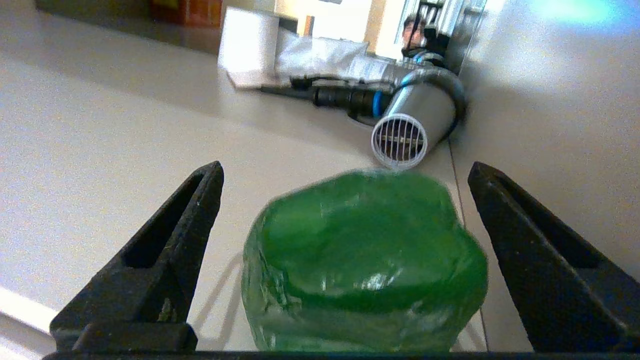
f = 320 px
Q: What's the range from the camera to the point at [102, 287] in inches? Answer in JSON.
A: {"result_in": 2.6}
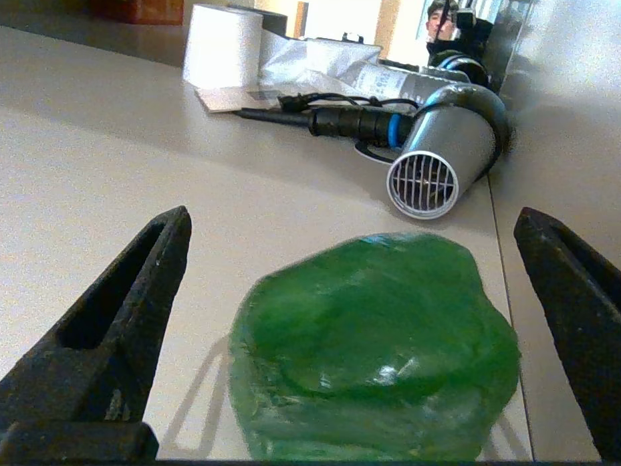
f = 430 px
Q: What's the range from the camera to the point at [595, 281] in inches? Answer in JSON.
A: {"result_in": 3.6}
